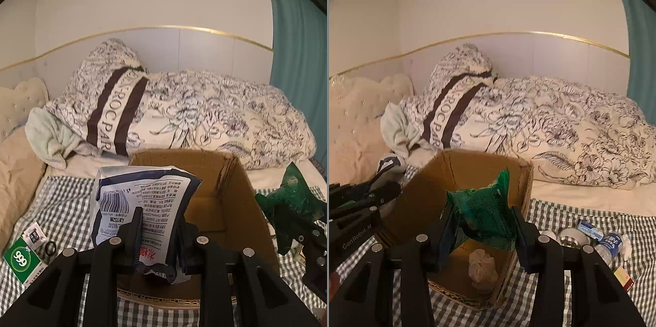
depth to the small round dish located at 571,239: 31.4 cm.
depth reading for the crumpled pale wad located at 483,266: 24.1 cm.
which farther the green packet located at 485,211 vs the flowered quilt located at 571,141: The flowered quilt.
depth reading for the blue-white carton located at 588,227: 29.1 cm.
